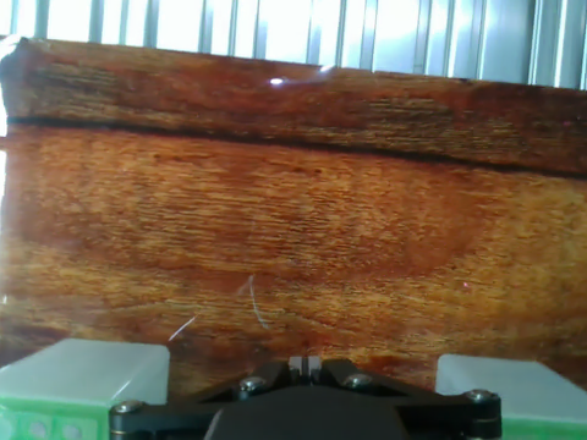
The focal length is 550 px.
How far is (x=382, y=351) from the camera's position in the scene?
1.370 ft

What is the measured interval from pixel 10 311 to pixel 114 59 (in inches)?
7.94

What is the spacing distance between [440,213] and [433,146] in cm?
5.1

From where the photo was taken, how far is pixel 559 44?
0.41 m

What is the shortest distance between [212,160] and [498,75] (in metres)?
0.22

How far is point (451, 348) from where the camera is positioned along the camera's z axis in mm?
416

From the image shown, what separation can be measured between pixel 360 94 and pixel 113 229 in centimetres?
20.9

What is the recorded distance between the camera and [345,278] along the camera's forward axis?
1.364ft

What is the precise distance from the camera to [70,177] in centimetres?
41.6

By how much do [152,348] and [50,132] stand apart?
175mm

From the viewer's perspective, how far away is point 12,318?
42.1 cm

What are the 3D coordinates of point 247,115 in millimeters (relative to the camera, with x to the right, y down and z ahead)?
(-34, -78, 411)

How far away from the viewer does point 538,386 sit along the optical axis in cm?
34.9

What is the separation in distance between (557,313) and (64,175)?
38.3 cm

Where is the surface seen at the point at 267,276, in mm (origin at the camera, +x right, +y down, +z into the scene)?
(-20, 43, 417)

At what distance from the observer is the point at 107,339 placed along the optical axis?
421 millimetres

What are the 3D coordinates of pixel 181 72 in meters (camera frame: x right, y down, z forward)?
(-0.082, -0.109, 0.411)

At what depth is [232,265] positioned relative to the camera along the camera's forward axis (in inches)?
16.41
